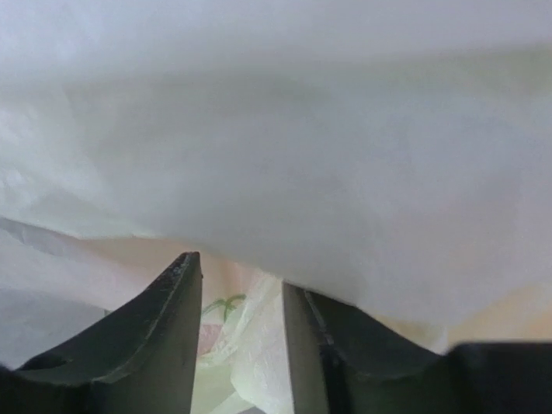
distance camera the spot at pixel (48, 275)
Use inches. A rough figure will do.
7 inches.

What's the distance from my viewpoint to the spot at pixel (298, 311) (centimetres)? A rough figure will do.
10 centimetres.

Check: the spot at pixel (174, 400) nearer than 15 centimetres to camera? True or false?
True.

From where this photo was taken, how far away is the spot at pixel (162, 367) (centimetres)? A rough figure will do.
7 centimetres.

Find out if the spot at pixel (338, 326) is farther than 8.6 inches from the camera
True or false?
False.

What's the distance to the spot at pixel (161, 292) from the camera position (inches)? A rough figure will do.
4 inches.

